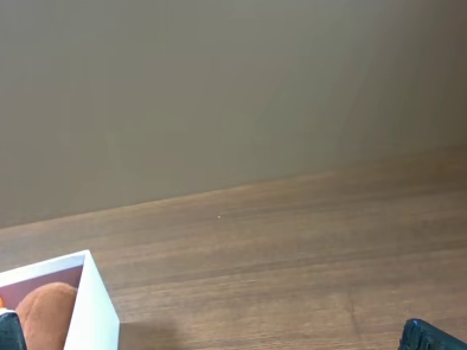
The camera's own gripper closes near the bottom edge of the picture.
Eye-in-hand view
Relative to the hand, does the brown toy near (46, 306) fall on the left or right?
left
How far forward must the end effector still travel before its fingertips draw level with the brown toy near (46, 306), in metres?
0.166
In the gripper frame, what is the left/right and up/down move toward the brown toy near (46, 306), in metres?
0.137 left; 0.137 down
